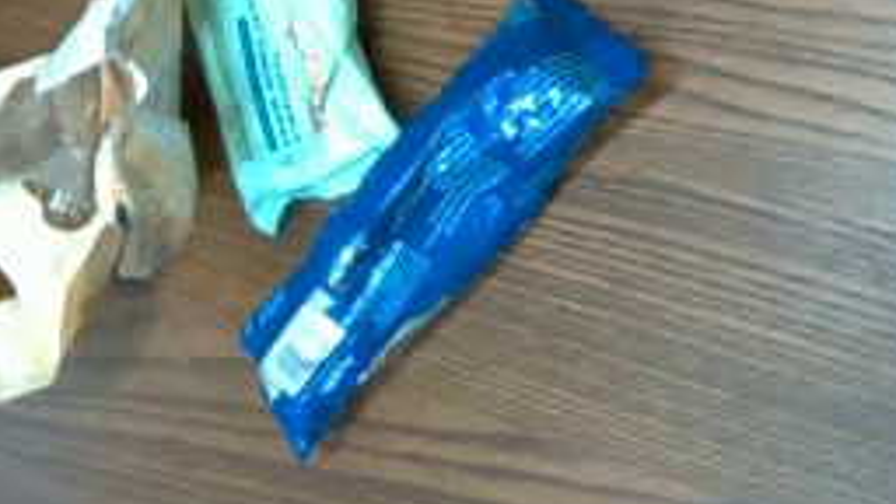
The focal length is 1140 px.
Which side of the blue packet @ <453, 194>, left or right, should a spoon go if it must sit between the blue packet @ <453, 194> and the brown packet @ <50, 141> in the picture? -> left
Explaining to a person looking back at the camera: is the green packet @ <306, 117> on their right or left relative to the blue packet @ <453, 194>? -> right
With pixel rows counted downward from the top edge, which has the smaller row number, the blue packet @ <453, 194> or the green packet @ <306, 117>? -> the green packet
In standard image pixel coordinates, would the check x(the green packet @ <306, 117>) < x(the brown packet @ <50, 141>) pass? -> no
